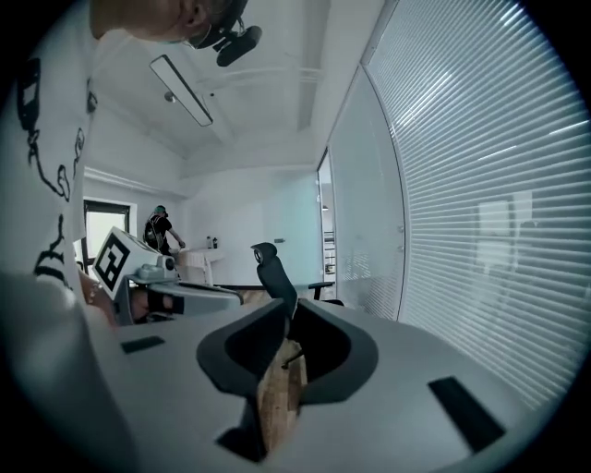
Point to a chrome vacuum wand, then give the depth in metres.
I can't spot any chrome vacuum wand.
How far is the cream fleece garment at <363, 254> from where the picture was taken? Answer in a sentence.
There isn't a cream fleece garment in this view.
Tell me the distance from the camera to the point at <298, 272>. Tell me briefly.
Looks like 2.70 m.
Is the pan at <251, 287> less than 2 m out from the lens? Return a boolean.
I can't spot any pan.
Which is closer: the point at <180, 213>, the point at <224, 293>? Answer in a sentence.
The point at <224, 293> is closer.
